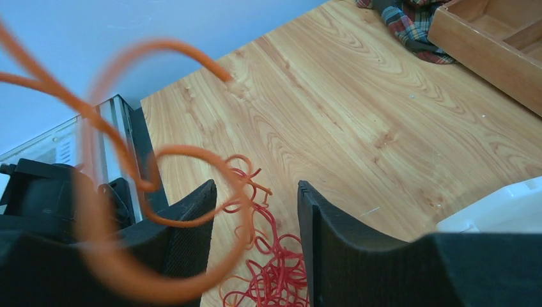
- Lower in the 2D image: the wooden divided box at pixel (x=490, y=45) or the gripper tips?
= the gripper tips
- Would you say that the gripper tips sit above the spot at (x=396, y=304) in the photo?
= yes
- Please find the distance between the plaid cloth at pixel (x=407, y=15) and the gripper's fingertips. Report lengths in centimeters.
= 43.4
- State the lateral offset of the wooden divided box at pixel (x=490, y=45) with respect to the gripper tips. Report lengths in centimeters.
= right: 26.1
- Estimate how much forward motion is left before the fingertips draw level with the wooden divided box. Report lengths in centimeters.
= 21.6
